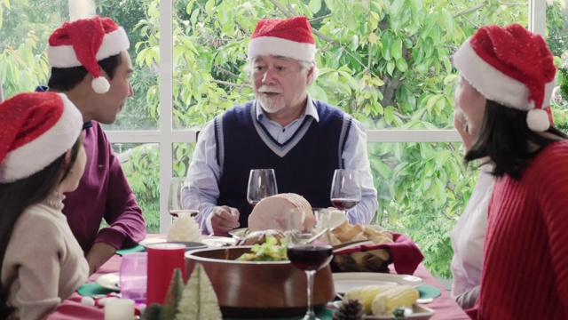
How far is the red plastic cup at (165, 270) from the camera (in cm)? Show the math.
Opposite edges: (164, 243), (163, 304)
Physical span ≈ 12.2 cm
Span in pixels = √((164 − 163)² + (304 − 243)²) = 61 px
Focal length ≈ 790 px
Depth = focal length × physical span / span in pixels = 790 × 12.2 / 61 = 158.0 cm
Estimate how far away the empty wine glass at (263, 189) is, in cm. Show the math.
Opposite edges: (253, 169), (253, 206)
Physical span ≈ 12.1 cm
Span in pixels = 206 − 169 = 37 px
Depth = focal length × physical span / span in pixels = 790 × 12.1 / 37 = 258.4 cm
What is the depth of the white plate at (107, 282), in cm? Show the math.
Opposite edges: (95, 281), (119, 281)
Physical span ≈ 6.0 cm
Span in pixels = 119 − 95 = 24 px
Depth = focal length × physical span / span in pixels = 790 × 6.0 / 24 = 197.5 cm
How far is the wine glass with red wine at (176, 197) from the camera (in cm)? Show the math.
Opposite edges: (176, 177), (176, 217)
Physical span ≈ 12.6 cm
Span in pixels = 217 − 177 = 40 px
Depth = focal length × physical span / span in pixels = 790 × 12.6 / 40 = 248.8 cm
